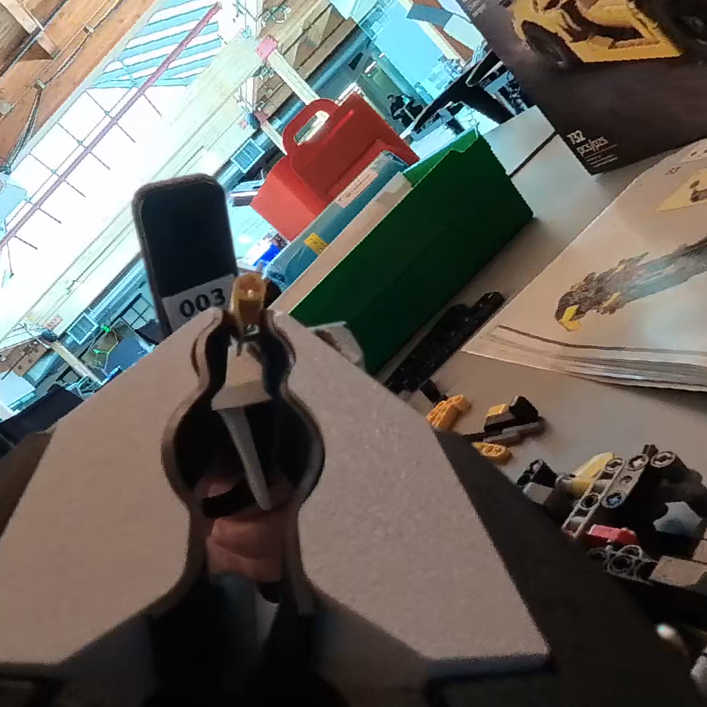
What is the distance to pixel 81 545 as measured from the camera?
0.070 meters

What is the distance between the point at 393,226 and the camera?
1.891 ft

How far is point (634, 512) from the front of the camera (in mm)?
208

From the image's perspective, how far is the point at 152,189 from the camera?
0.898 feet

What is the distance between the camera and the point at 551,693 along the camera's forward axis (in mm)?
64

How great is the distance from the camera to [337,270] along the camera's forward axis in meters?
0.567

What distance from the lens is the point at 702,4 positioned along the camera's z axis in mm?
401
